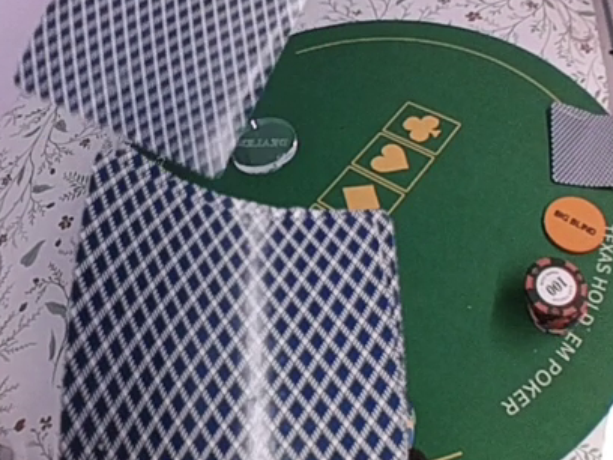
distance from camera to pixel column 609, row 441: 26.4 cm
distance pixel column 609, row 441 to pixel column 227, row 224: 30.1 cm
estimated depth of pixel column 128, row 90: 11.9 cm
sensor-to-pixel column 98, row 357 distance: 6.8 cm
pixel column 78, row 205/pixel column 227, row 224 farther from lens: pixel column 78, row 205
Euclidean pixel column 78, row 205–pixel column 547, row 305: 41.0 cm
estimated depth of pixel column 547, row 305: 28.3 cm
depth reading for pixel column 501, row 145: 40.3 cm
